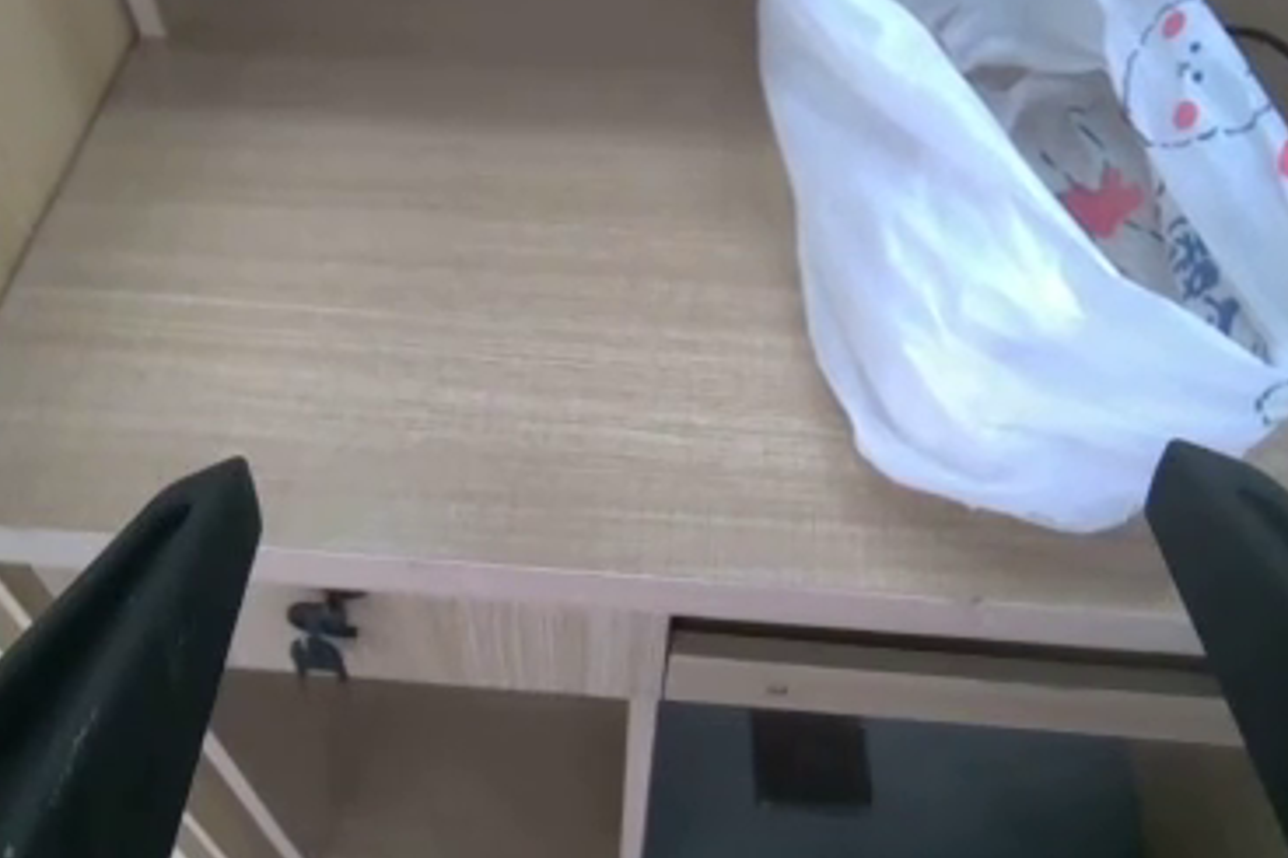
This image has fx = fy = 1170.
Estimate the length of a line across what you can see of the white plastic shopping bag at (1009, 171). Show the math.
Actual size ≈ 20.3 cm
Endpoints: (807, 303), (1224, 32)
Size in pixels = √((1224 - 807)² + (303 - 32)²) = 497 px
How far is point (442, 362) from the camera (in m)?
0.515
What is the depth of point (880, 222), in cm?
45.3
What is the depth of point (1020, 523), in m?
0.473
